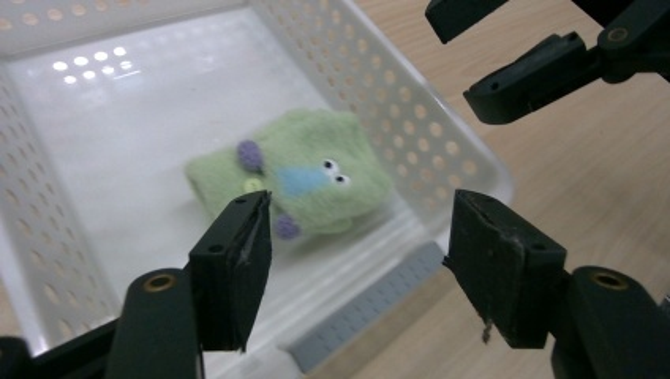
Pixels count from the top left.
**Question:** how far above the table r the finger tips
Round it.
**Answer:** The tips are 12 cm up.

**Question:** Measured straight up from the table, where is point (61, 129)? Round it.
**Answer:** It's 0 cm up.

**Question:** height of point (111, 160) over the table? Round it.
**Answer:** Its height is 0 cm.

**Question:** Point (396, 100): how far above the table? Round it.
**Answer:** Its height is 6 cm.

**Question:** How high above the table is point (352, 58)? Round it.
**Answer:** It's 5 cm up.

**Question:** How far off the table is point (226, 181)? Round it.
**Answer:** It's 4 cm up.

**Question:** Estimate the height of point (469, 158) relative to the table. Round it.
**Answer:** It's 7 cm up.

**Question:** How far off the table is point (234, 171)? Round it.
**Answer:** It's 4 cm up.

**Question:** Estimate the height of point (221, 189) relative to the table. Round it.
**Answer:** It's 4 cm up.

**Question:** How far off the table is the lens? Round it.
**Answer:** The camera is at 22 cm.

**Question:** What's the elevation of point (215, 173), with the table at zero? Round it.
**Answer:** Its height is 4 cm.

